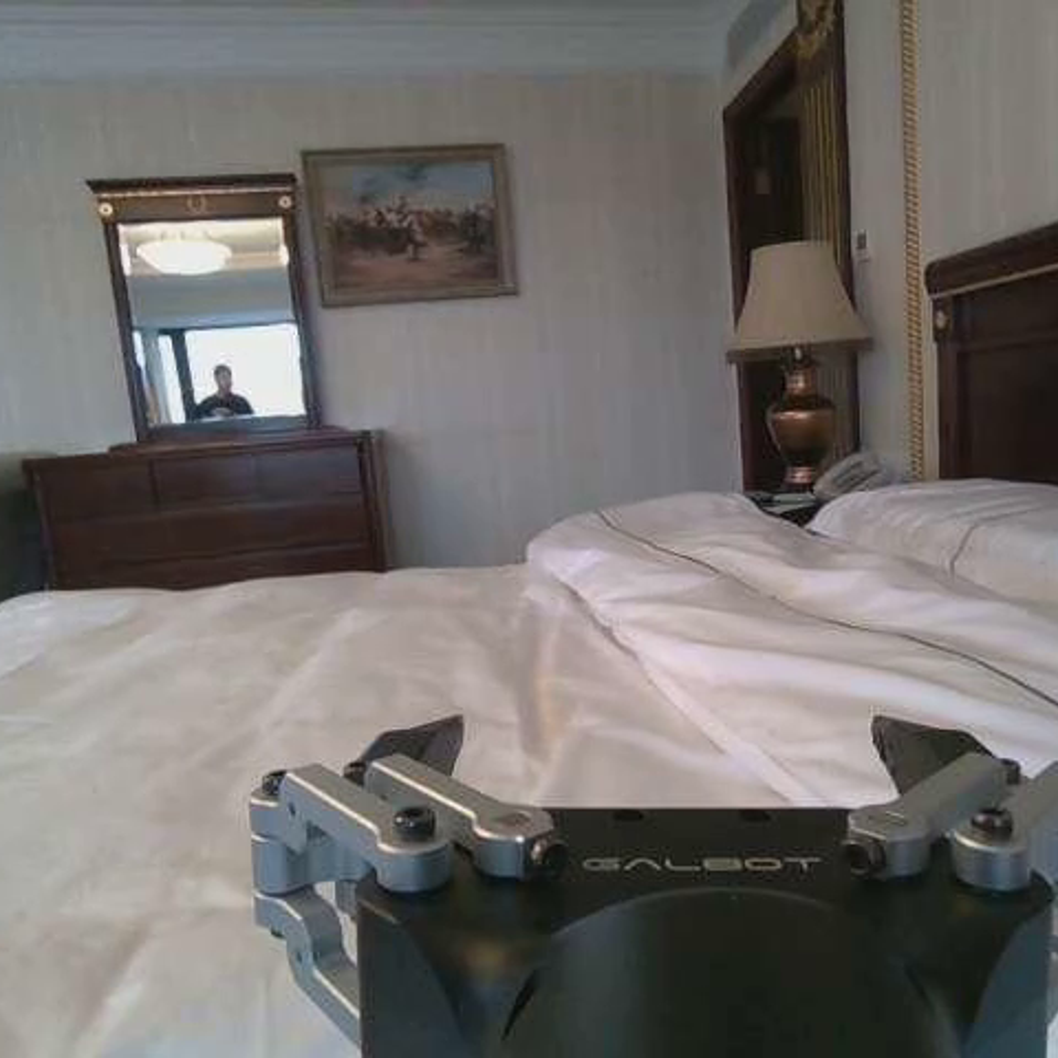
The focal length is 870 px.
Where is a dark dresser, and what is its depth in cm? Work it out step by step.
Position in the image: (274, 505)
Edges: (43, 526), (381, 497)
Apparent size = √((381 - 43)² + (526 - 497)²) = 339 px
Physical size ≈ 115.1 cm
Depth = focal length × physical size / apparent size = 870 × 115.1 / 339 = 295.4 cm
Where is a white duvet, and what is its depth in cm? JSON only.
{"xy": [686, 651], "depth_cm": 83.8}
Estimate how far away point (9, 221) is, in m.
3.239
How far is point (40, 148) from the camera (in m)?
3.228
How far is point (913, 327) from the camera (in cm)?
233.0
